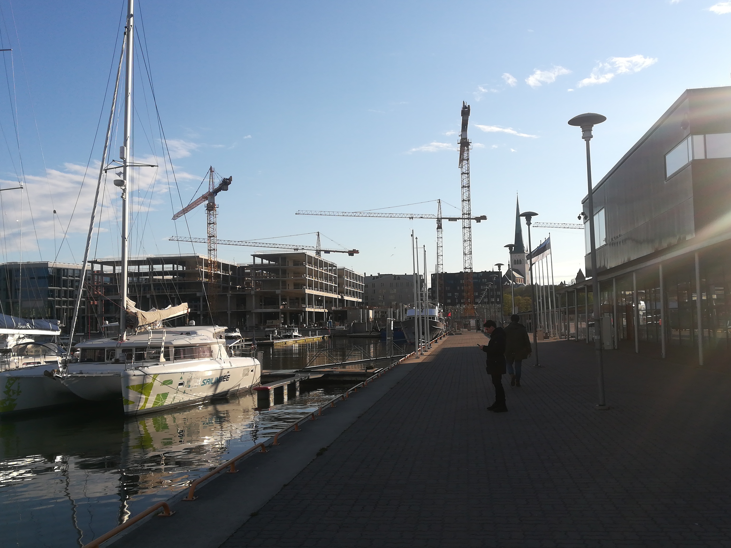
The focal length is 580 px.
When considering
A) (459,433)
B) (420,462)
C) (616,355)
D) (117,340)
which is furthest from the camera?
(616,355)

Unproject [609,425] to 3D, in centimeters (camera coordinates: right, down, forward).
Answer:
(402, 250, 963)

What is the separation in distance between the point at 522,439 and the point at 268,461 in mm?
3817

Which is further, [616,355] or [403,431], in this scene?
[616,355]

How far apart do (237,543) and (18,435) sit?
14.4m

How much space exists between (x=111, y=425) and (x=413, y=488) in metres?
13.9

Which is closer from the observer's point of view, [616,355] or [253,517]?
[253,517]

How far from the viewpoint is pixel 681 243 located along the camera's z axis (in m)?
18.2

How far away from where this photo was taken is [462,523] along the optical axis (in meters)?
5.28

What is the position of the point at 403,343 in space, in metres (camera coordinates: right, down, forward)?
(3.65, 6.68, 56.09)

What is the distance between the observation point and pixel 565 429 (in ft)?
31.1

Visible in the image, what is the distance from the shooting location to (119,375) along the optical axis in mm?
18609

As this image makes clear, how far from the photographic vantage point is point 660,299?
2027cm

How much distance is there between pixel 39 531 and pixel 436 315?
65433mm

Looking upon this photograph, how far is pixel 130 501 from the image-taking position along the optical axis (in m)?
9.48

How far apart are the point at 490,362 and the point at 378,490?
541 cm

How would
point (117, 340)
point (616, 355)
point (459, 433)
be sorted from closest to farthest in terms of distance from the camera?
1. point (459, 433)
2. point (117, 340)
3. point (616, 355)

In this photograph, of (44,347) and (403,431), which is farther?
(44,347)

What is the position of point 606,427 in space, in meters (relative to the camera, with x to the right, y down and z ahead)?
(3.90, 2.49, 9.46)

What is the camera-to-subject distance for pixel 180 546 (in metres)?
5.04

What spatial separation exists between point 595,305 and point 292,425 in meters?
6.55

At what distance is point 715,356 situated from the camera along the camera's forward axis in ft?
66.2

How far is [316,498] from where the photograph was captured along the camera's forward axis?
6.23m
